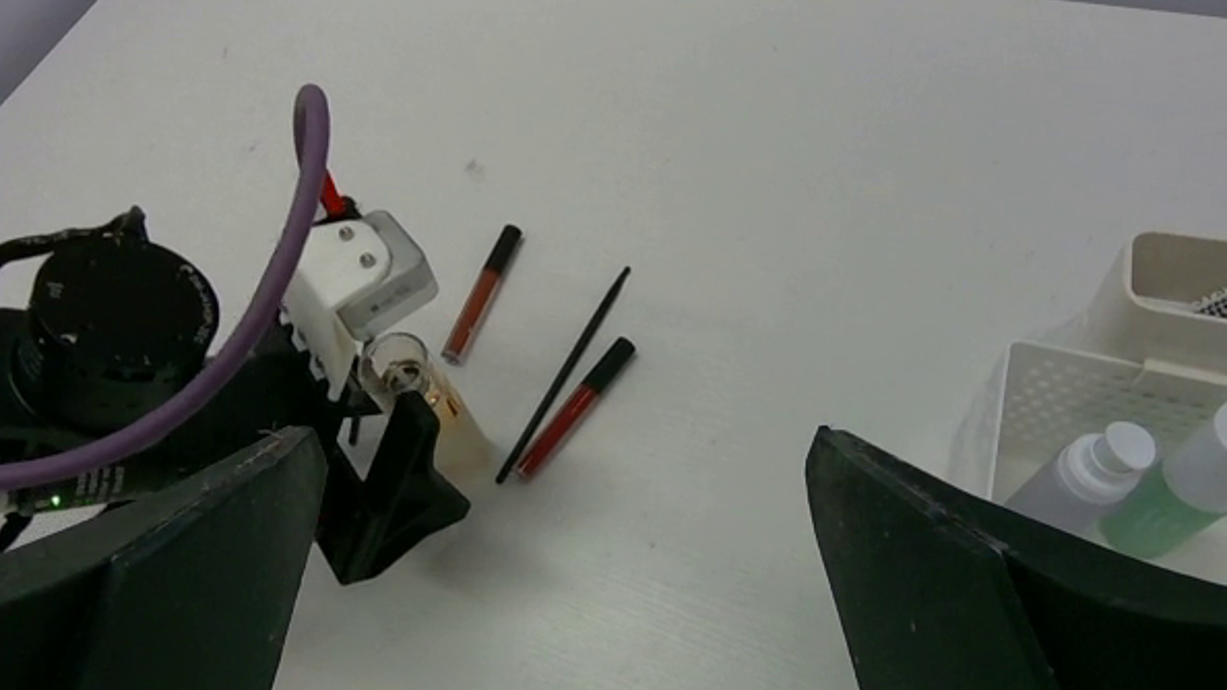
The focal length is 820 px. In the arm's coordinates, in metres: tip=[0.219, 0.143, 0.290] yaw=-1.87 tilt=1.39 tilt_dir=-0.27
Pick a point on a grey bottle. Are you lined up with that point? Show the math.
Grey bottle: at (1093, 469)
Where the gripper would land if lowered straight down: (665, 673)
Error right in the image ≈ 0.180 m
Error up in the image ≈ 0.058 m
Image right, in the arm's axes = (cos(yaw), sin(yaw)) = (cos(-1.87), sin(-1.87)) = (-0.295, -0.956)
Image up, in the arm's axes = (-sin(yaw), cos(yaw)) = (0.956, -0.295)
Move = error right × image right + error up × image up = 0.180 × (-0.295, -0.956) + 0.058 × (0.956, -0.295) = (0.002, -0.189) m
Goal = tip + move = (0.219, 0.143) + (0.002, -0.189) = (0.221, -0.046) m
Length of the move = √(0.002² + (-0.189)²) = 0.189 m
Lined up (within 0.02 m)? 0.189 ≥ 0.02, so no
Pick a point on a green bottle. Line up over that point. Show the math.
Green bottle: at (1197, 490)
Where the gripper would land if lowered straight down: (665, 673)
Error right in the image ≈ 0.221 m
Error up in the image ≈ 0.051 m
Image right, in the arm's axes = (cos(yaw), sin(yaw)) = (cos(-1.87), sin(-1.87)) = (-0.295, -0.956)
Image up, in the arm's axes = (-sin(yaw), cos(yaw)) = (0.956, -0.295)
Move = error right × image right + error up × image up = 0.221 × (-0.295, -0.956) + 0.051 × (0.956, -0.295) = (-0.016, -0.226) m
Goal = tip + move = (0.219, 0.143) + (-0.016, -0.226) = (0.203, -0.083) m
Length of the move = √((-0.016)² + (-0.226)²) = 0.227 m
Lined up to begin with (within 0.02 m)? 0.227 ≥ 0.02, so no
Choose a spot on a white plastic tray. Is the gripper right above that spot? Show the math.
White plastic tray: at (1062, 387)
Where the gripper would land if lowered straight down: (665, 673)
Error right in the image ≈ 0.191 m
Error up in the image ≈ 0.107 m
Image right, in the arm's axes = (cos(yaw), sin(yaw)) = (cos(-1.87), sin(-1.87)) = (-0.295, -0.956)
Image up, in the arm's axes = (-sin(yaw), cos(yaw)) = (0.956, -0.295)
Move = error right × image right + error up × image up = 0.191 × (-0.295, -0.956) + 0.107 × (0.956, -0.295) = (0.046, -0.214) m
Goal = tip + move = (0.219, 0.143) + (0.046, -0.214) = (0.265, -0.071) m
Length of the move = √(0.046² + (-0.214)²) = 0.219 m
Lined up (within 0.02 m)? 0.219 ≥ 0.02, so no
